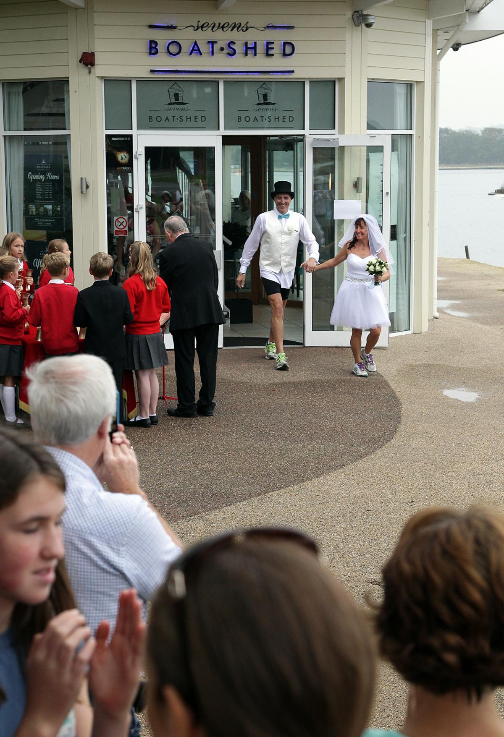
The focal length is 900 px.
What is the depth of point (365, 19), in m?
11.977
